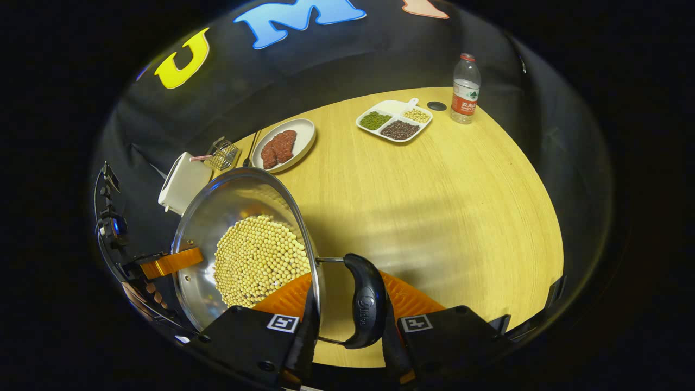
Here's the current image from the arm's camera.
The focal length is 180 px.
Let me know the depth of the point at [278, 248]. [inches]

7.5

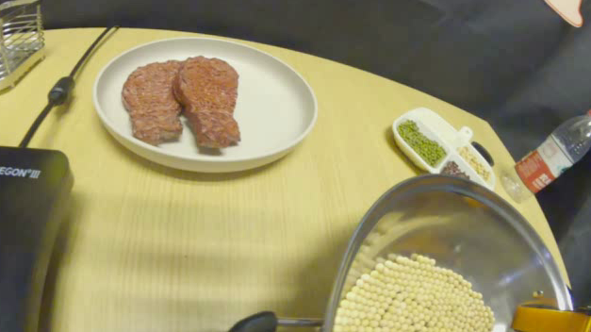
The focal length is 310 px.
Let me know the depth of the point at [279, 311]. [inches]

7.0

